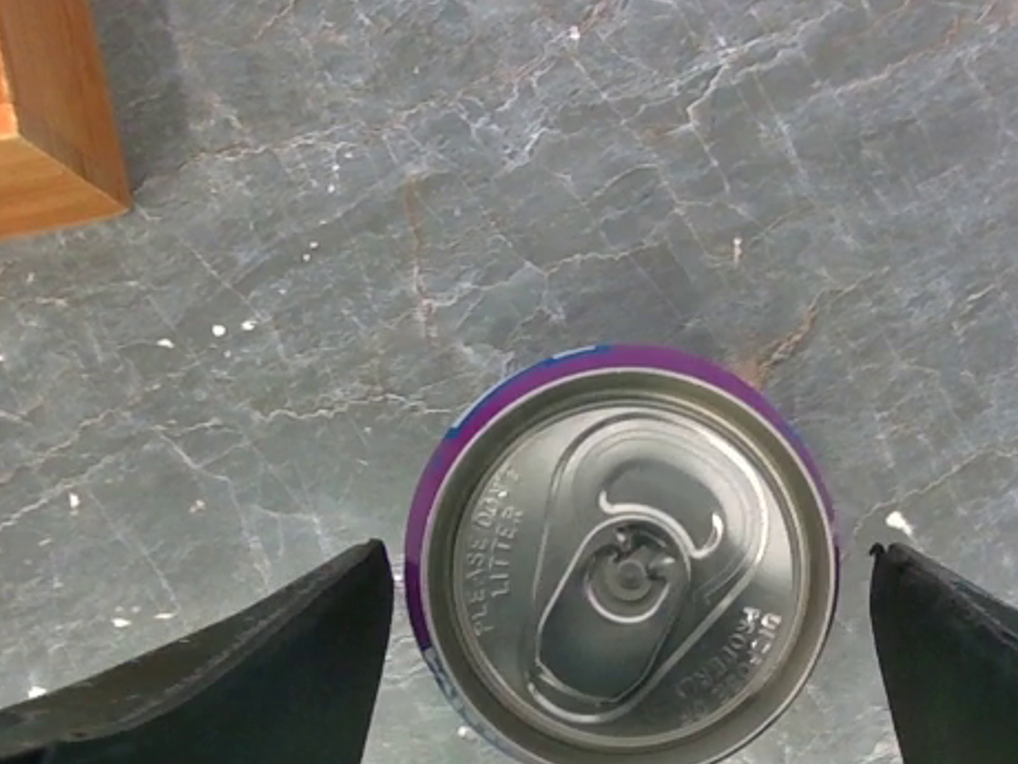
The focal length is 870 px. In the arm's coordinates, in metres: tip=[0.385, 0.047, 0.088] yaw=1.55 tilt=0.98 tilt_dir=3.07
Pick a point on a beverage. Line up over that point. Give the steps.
Beverage: at (622, 550)
Spot straight below the gripper: (628, 574)
Gap right in the image ≈ -0.003 m
Gap up in the image ≈ 0.004 m
Image right, in the arm's axes = (cos(yaw), sin(yaw)) = (cos(1.55), sin(1.55)) = (0.021, 1.000)
Image up, in the arm's axes = (-sin(yaw), cos(yaw)) = (-1.000, 0.021)
Move = gap right · image right + gap up · image up = -0.003 · (0.021, 1.000) + 0.004 · (-1.000, 0.021) = (-0.004, -0.003) m
Target = tip + move = (0.385, 0.047) + (-0.004, -0.003) = (0.381, 0.044) m
Distance to move = √((-0.004)² + (-0.003)²) = 0.005 m
Lined up before moving (within 0.02 m)? 0.005 < 0.02, so yes
